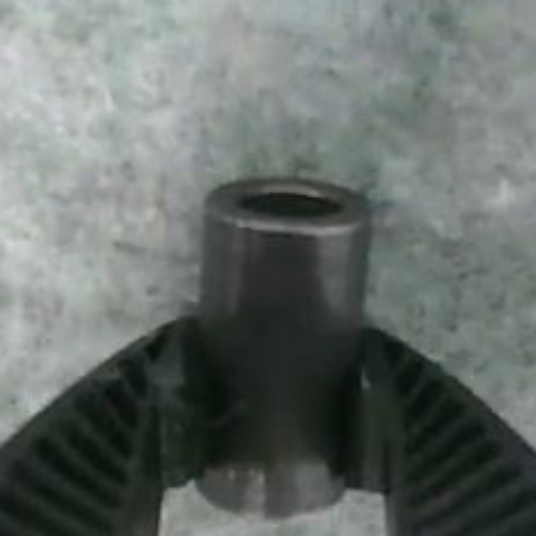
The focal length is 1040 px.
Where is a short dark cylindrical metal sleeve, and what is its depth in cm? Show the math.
Pixel: (286, 242)
Edge pixels: (266, 516), (290, 180)
Apparent size = √((290 − 266)² + (516 − 180)²) = 337 px
True size ≈ 3.8 cm
Distance = focal length × true size / apparent size = 1040 × 3.8 / 337 = 11.7 cm
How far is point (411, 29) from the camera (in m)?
0.12
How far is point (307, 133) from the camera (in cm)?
12.4
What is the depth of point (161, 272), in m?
0.13
